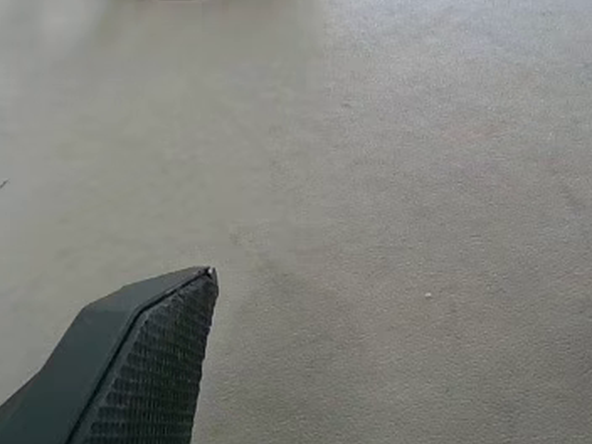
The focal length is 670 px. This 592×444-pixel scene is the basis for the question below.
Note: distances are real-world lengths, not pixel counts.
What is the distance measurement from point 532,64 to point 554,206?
0.042 m

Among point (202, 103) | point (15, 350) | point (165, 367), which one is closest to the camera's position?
point (165, 367)

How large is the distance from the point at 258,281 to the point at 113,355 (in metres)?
0.051

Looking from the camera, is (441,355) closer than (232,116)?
Yes

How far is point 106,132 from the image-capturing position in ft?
0.527

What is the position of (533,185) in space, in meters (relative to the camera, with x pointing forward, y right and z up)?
(0.119, 0.045, 0.007)

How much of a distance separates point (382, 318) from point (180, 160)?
0.062 meters

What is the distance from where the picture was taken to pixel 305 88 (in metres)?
0.155

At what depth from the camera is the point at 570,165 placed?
12.0 cm

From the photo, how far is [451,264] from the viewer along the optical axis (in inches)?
4.42

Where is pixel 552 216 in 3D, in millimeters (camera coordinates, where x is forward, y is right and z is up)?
(114, 47, 1)

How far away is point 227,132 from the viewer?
0.151m

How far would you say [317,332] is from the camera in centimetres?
11.0

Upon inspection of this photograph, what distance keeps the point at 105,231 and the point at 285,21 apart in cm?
7.7

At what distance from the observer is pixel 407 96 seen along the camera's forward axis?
0.144 metres

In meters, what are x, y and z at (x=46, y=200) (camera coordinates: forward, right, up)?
(0.148, -0.053, 0.004)

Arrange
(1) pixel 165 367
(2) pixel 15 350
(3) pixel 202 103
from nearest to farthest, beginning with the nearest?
(1) pixel 165 367 → (2) pixel 15 350 → (3) pixel 202 103

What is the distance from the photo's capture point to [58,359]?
7.1 centimetres

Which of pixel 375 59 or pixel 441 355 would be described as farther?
pixel 375 59

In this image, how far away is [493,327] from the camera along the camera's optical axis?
0.103 metres

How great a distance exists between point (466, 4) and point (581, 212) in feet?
0.240

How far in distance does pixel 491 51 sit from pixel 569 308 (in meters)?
0.071

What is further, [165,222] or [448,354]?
[165,222]
